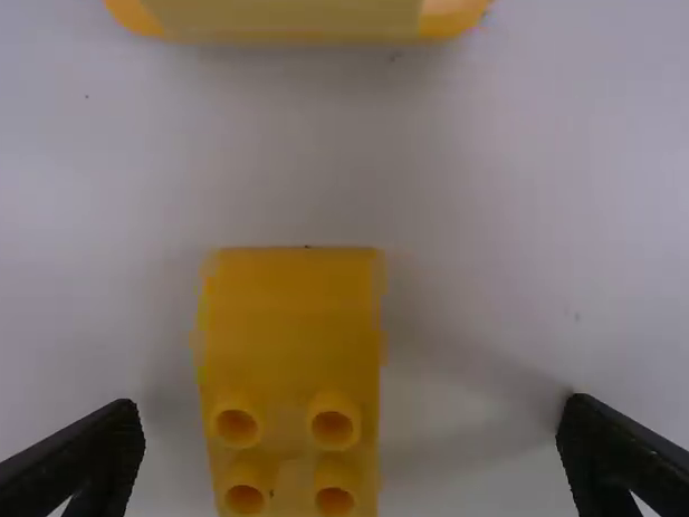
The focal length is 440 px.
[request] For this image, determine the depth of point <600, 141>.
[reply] About 3 in
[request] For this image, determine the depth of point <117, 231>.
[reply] About 3 in
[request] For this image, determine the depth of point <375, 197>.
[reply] About 3 in
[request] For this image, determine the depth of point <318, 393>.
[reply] About 3 in
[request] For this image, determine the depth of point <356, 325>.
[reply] About 3 in
